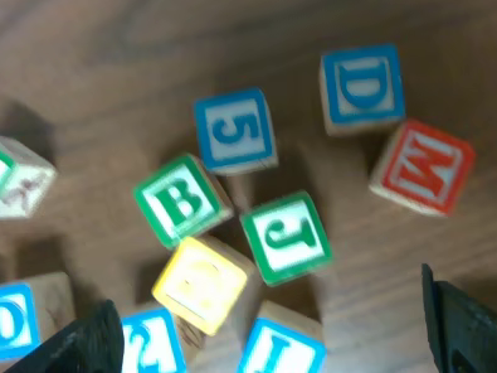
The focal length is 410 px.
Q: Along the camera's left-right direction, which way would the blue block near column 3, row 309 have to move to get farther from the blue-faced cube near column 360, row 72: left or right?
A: Left.
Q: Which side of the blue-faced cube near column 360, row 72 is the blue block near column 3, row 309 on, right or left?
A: Left.
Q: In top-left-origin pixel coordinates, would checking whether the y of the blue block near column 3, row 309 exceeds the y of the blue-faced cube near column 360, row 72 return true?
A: Yes.
